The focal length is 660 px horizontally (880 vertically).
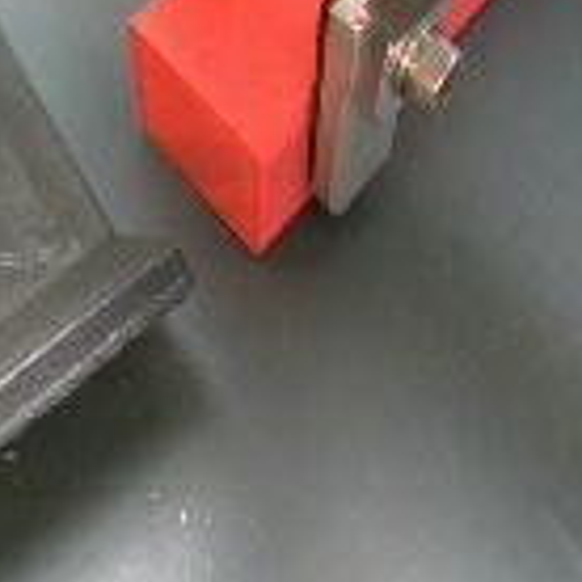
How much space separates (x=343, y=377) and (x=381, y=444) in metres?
0.01

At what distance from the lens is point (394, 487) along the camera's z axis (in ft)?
0.41

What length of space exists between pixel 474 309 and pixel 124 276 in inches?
3.06

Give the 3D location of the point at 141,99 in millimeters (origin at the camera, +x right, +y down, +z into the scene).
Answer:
(-33, -32, 142)

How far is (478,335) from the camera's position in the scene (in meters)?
0.14

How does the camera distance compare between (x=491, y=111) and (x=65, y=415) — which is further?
(x=491, y=111)

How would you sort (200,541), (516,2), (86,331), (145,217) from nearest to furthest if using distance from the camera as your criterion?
(86,331) → (200,541) → (145,217) → (516,2)

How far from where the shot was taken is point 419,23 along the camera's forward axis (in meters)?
0.10

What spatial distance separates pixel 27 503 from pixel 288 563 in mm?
48

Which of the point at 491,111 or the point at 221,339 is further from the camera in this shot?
the point at 491,111

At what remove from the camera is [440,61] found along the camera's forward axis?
106 millimetres

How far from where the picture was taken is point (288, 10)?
0.432 feet

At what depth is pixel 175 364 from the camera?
0.428ft

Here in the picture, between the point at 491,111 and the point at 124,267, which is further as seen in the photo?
the point at 491,111

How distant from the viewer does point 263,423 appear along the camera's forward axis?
12.8cm

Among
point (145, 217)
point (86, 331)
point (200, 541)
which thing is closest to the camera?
point (86, 331)

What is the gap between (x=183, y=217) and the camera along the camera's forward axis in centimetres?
14.3

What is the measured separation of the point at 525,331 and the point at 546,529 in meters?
0.03

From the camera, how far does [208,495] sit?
0.400 feet

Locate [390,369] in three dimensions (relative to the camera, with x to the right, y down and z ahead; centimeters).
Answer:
(1.9, 1.1, 13.5)

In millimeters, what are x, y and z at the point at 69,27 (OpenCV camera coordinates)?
(-57, -51, 162)

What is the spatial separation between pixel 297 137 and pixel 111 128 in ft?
0.17

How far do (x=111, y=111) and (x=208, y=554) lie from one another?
80 mm
